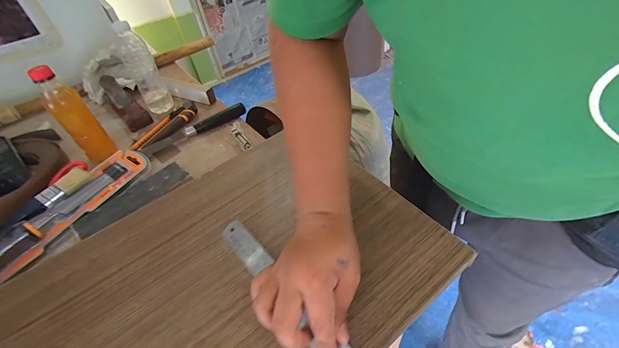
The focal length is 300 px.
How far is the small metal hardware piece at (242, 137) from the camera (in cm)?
55.3
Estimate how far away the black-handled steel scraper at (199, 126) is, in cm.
59.6
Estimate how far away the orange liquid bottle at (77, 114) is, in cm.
53.2
